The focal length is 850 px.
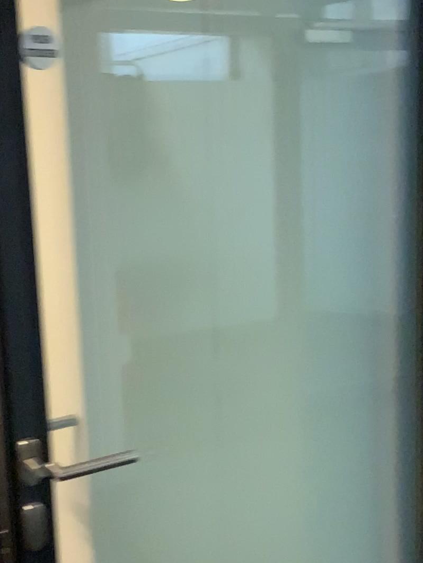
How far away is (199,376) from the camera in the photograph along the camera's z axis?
156 cm

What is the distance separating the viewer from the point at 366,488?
185 centimetres

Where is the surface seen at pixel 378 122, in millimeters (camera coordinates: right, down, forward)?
(338, -323, 1759)

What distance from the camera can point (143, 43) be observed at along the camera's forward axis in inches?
55.7

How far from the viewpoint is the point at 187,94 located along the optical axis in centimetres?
148

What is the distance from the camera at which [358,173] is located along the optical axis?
68.4 inches

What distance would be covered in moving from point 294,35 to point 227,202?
343 mm

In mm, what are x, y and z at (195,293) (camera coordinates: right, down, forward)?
(-29, 22, 1535)

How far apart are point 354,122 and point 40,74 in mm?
667

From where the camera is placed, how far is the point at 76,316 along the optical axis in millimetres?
1358

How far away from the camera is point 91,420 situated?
1426mm

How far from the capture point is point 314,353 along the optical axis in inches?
67.7

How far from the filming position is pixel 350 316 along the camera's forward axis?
177 cm

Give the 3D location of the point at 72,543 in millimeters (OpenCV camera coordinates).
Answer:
(-242, 457, 1450)

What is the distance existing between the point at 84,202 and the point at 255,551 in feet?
2.61
